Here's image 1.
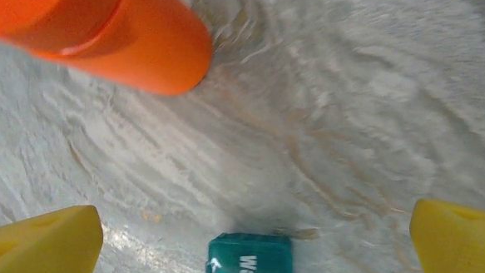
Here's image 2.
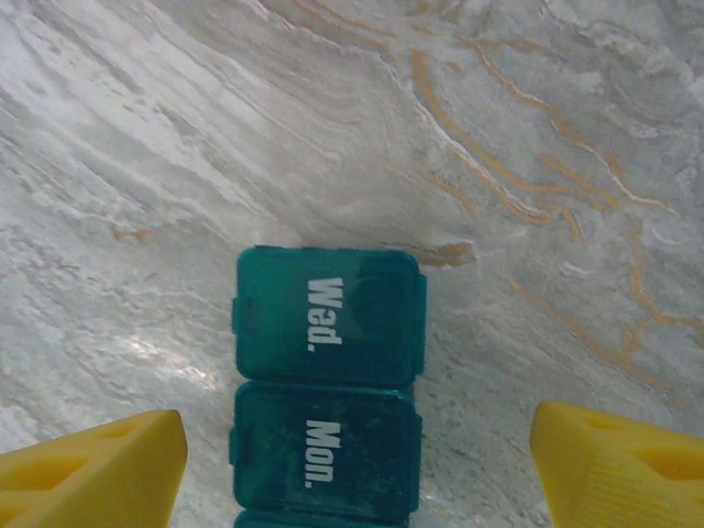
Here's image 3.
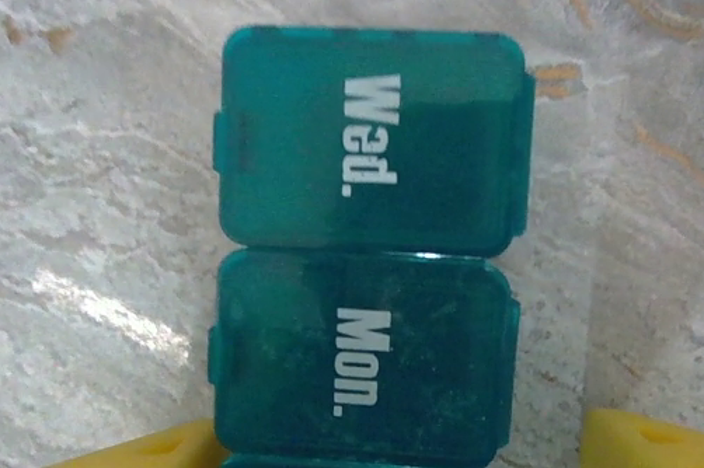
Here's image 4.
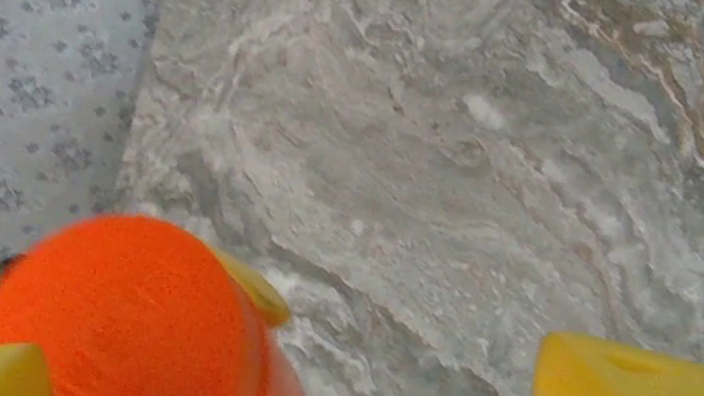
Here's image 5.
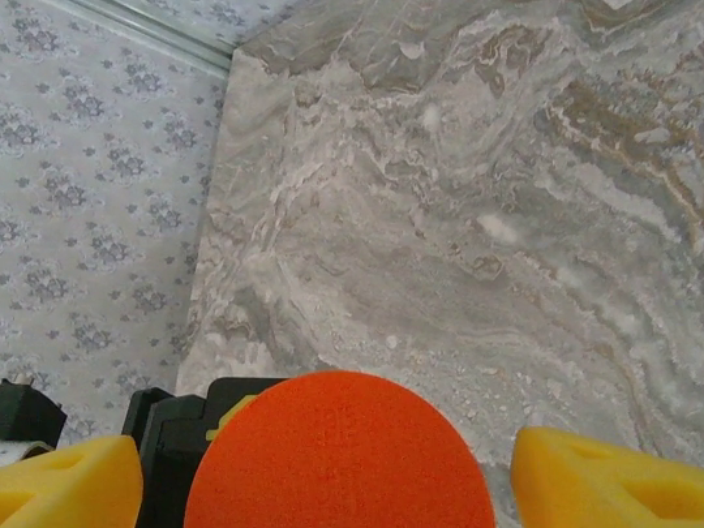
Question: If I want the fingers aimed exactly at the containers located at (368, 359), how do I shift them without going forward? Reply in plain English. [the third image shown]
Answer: You'd go 0.6 cm left and 2.8 cm up.

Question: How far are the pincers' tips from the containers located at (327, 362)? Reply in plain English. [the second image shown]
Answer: The containers located at (327, 362) is 1.7 cm away.

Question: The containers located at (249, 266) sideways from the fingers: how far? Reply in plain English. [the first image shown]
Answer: It's 0.2 cm left.

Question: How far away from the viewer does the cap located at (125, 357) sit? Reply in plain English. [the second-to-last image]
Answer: The cap located at (125, 357) sits about 10.7 cm away.

